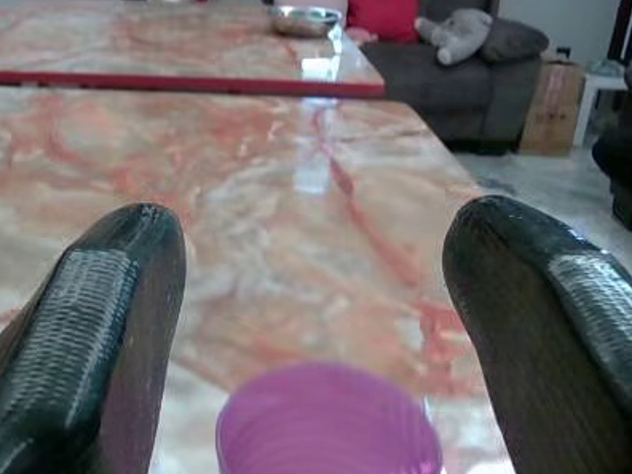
Q: Estimate how far from the lens the point at (x=154, y=58) is. Answer in centimetres.
A: 108.8 cm
Q: Figure out the depth difference between the point at (x=323, y=292) and the closer cup located at (x=326, y=463)
Answer in centimetres.
A: 22.4 cm
Q: What's the distance to the point at (x=198, y=387) from the camera position? Answer in centimetres.
A: 36.6 cm
Q: What distance is the point at (x=58, y=130) from the camera at? Answer in centimetres.
A: 73.2 cm
Q: What distance separates the point at (x=513, y=262) from the camera? Answer in centimetres.
A: 8.4 cm
Q: How much distance separates the camera from the point at (x=385, y=447)? Answer in centimetres.
A: 23.5 cm
Q: What's the range from the camera to the point at (x=120, y=288)? Answer in centimetres.
A: 6.8 cm
Q: How far off is the point at (x=120, y=288) from the point at (x=513, y=262)? Answer in centimetres.
A: 4.8 cm
